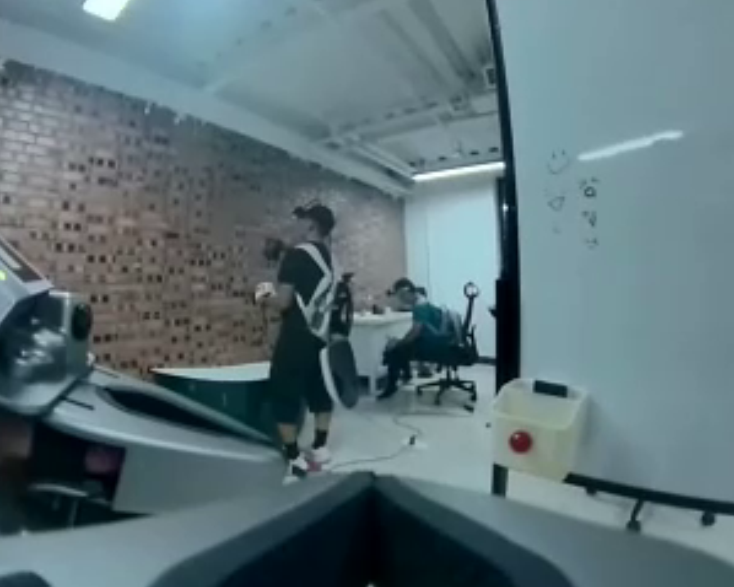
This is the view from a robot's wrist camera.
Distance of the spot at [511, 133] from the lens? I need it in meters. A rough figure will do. Around 0.57 m
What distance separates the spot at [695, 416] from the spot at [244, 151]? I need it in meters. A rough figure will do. Around 3.36 m
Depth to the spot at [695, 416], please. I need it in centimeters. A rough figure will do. Around 38 cm
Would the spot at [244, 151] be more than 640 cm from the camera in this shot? Nope
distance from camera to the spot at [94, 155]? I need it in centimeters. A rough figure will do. Around 196 cm
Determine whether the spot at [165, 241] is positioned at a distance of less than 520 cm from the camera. Yep
